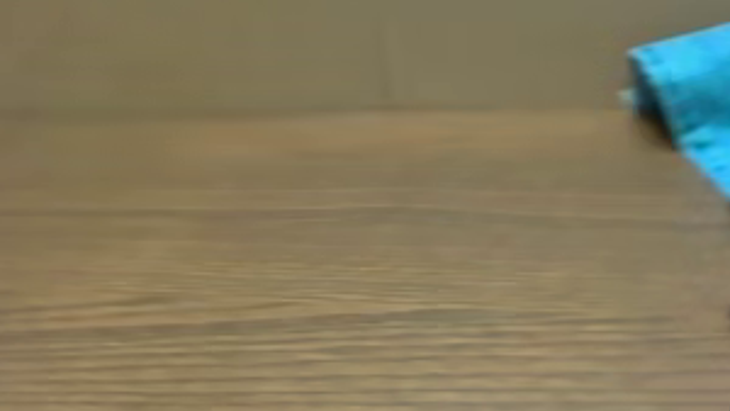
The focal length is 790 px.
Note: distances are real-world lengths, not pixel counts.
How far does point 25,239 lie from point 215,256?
0.452 ft

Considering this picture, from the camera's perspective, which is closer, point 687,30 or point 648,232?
point 648,232

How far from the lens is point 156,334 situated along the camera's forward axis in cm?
41.7

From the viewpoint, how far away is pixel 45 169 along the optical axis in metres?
0.61

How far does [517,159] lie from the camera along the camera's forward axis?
1.798 ft

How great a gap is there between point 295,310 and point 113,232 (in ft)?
0.52

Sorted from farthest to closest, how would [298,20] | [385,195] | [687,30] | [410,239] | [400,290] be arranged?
[298,20] > [687,30] > [385,195] > [410,239] > [400,290]

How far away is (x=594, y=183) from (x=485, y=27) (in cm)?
15.5

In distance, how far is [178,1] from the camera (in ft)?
2.04

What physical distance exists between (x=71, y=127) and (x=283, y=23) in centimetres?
21.2

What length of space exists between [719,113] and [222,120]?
37.8cm

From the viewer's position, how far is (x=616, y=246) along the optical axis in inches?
17.60

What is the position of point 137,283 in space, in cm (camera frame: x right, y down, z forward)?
(-13.2, 4.4, 45.9)

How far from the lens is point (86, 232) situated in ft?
1.69

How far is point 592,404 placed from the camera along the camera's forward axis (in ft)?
1.14

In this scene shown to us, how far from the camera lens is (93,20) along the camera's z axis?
643 mm

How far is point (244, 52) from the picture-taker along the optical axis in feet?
2.09

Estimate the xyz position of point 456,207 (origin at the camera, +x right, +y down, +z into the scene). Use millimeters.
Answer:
(57, 1, 500)

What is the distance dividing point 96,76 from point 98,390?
366 mm

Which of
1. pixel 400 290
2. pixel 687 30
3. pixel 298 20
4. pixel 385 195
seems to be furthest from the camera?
pixel 298 20

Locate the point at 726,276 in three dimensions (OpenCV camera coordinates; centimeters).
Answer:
(18.8, 3.6, 41.6)

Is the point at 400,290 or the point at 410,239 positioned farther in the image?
the point at 410,239

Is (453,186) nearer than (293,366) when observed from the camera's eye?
No
